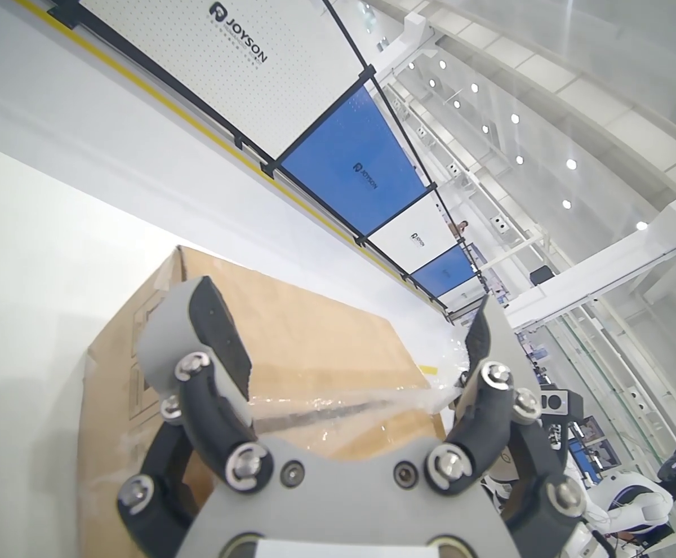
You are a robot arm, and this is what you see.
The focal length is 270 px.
pixel (88, 367) observed depth:
0.22 metres
which nearer pixel (198, 31) vs pixel (62, 153):
pixel (62, 153)
pixel (568, 46) depth estimate:
3.86 metres
pixel (242, 167) distance from viewpoint:
2.10 metres
point-to-point distance pixel (198, 31)–pixel (88, 367):
2.20 metres
